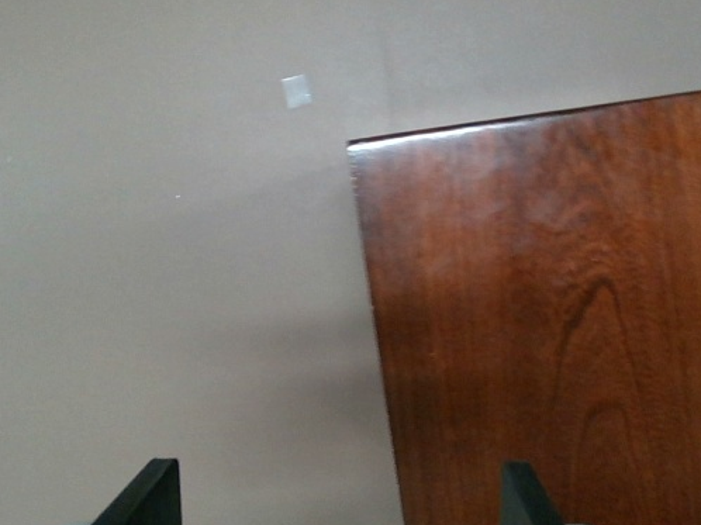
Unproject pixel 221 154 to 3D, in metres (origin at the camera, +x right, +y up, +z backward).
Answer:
(-0.134, 0.113, -0.576)

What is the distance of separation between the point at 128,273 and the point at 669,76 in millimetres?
599

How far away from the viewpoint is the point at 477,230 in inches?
14.13

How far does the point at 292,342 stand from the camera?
1.965 feet

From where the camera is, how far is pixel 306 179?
1.880ft

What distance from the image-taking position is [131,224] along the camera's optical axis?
1.948 ft

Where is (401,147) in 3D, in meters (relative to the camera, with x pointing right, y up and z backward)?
(0.034, 0.075, -0.355)

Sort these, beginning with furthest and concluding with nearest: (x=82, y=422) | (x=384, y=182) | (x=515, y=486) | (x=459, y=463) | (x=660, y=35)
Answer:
(x=82, y=422) → (x=660, y=35) → (x=459, y=463) → (x=384, y=182) → (x=515, y=486)

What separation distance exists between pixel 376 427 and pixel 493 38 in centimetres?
42.8

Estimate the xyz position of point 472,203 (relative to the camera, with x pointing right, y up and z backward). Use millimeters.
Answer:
(80, 39, -357)

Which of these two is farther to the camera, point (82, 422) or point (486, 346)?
point (82, 422)

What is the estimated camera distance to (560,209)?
1.160 feet

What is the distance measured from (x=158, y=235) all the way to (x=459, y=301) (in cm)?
36.4

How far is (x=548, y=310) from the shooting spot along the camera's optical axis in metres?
0.363

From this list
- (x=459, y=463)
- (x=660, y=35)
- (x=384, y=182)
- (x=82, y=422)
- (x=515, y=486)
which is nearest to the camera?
(x=515, y=486)

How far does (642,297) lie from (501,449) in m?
0.143

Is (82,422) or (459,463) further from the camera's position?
(82,422)

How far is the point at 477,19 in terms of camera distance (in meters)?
0.538

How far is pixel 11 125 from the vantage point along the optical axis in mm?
588

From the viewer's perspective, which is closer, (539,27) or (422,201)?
(422,201)

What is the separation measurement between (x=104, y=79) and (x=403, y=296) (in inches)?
16.26

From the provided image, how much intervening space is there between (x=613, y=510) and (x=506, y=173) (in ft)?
0.835

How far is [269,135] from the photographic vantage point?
0.570m
